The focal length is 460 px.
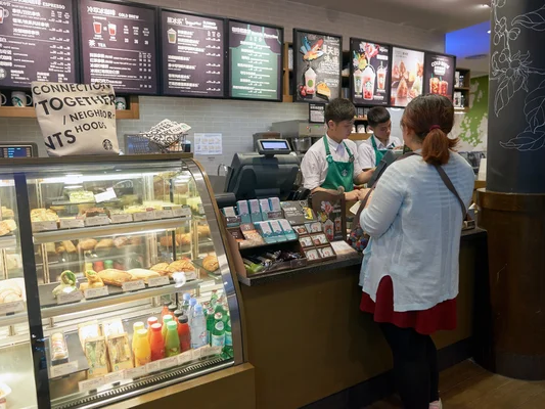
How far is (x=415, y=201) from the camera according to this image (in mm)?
2040

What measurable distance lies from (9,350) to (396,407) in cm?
204

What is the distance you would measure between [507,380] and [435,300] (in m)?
1.31

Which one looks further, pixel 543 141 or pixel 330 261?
pixel 543 141

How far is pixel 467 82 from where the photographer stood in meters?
7.24

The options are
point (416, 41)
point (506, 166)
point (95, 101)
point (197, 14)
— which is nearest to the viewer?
point (95, 101)

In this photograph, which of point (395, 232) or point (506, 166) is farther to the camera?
point (506, 166)

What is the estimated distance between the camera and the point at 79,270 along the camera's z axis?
215 centimetres

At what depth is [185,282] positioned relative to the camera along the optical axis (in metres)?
2.11

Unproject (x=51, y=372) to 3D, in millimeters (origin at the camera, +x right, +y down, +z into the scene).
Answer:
(-831, 633, 1721)

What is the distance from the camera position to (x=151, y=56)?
439cm

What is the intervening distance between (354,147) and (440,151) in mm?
1520

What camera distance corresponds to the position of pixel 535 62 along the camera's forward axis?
279 centimetres

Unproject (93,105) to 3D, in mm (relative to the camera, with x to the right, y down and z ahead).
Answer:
(-788, -435, 2019)

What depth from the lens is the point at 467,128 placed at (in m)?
12.9

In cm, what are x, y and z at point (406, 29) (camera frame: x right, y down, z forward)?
(205, -269, 711)

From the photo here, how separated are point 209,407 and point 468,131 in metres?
12.8

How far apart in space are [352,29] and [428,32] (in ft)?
5.41

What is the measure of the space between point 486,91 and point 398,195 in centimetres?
1197

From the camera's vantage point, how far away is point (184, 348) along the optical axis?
2071 millimetres

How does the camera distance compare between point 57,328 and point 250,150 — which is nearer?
point 57,328

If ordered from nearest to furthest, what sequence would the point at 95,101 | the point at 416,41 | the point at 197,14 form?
the point at 95,101
the point at 197,14
the point at 416,41

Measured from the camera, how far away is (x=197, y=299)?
2249mm
